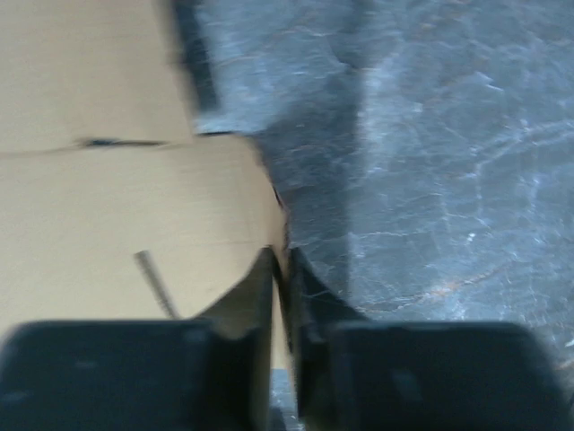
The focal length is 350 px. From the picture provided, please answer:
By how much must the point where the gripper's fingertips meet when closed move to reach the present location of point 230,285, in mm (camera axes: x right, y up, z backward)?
(-30, -21, -44)

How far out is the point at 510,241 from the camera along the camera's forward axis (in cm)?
16.3

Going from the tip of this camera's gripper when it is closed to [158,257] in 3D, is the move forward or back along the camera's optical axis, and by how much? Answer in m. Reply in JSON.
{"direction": "forward", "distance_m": 0.033}

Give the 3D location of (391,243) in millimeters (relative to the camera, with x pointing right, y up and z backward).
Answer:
(51, -13, -169)

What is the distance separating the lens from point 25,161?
0.490 ft

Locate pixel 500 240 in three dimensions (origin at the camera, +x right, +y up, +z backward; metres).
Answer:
(0.100, -0.011, -0.163)

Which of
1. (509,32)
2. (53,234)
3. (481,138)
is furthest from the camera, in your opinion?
(53,234)

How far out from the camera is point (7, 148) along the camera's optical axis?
0.479 feet

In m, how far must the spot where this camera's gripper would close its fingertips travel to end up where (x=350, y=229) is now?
0.037

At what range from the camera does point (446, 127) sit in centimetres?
13.1

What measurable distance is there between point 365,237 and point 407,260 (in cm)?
2.7

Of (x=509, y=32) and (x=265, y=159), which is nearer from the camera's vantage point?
(x=509, y=32)

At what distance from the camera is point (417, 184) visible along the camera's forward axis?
14.7cm

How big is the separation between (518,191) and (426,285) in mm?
66

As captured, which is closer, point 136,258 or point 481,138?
point 481,138

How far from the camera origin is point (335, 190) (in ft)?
0.501

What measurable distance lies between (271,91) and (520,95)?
8.8 cm

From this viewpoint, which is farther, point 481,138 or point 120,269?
point 120,269

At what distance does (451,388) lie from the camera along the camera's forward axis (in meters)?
0.031

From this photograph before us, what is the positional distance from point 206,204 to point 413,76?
99 millimetres

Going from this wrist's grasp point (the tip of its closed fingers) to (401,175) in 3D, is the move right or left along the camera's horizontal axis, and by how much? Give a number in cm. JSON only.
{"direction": "right", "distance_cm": 4.9}

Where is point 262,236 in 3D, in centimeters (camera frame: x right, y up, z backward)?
(-1.2, -1.0, -17.0)

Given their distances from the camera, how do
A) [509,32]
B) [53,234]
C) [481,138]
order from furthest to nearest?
1. [53,234]
2. [481,138]
3. [509,32]

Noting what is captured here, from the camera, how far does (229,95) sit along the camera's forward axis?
0.130 m

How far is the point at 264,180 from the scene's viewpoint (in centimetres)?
15.1

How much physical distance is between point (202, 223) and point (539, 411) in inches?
5.93

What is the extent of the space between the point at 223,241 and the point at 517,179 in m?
0.133
